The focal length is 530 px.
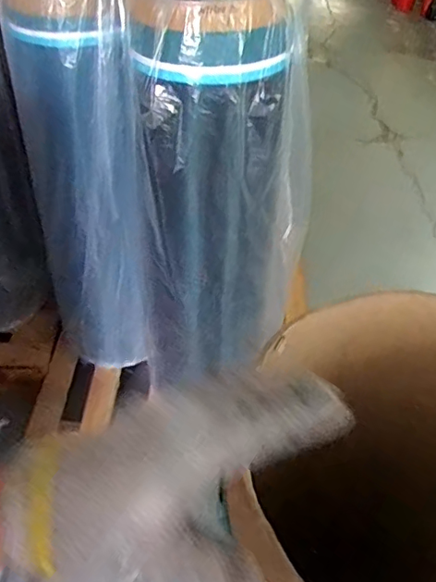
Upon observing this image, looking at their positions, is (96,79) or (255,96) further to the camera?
(96,79)

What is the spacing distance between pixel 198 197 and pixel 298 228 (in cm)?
23.6

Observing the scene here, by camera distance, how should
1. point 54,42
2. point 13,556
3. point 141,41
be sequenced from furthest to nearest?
point 54,42 → point 141,41 → point 13,556

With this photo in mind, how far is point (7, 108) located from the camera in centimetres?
122.2

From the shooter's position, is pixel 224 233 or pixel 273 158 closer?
pixel 273 158

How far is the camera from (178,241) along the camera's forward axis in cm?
111.3

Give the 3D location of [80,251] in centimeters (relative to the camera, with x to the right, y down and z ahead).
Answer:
(-34.9, -10.1, 131.8)

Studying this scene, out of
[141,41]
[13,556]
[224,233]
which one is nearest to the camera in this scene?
[13,556]

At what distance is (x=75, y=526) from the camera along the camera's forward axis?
25.2cm

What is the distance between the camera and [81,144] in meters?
1.144

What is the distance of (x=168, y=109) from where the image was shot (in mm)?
878

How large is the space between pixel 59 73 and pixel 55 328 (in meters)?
0.844

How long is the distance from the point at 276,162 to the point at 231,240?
0.194m

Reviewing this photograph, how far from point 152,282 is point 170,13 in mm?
613

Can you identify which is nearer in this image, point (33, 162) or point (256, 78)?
point (256, 78)

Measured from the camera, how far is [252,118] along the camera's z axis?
3.016ft

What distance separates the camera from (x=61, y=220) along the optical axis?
1.296m

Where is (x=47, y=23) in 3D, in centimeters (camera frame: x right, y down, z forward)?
(-32.4, -50.9, 95.3)

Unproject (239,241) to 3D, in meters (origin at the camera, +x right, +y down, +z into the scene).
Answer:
(0.046, -0.104, 1.112)

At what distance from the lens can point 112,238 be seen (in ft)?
4.157

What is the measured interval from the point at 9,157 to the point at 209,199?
55.8cm

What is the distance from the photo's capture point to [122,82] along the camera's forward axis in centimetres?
104.7

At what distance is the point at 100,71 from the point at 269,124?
1.213ft
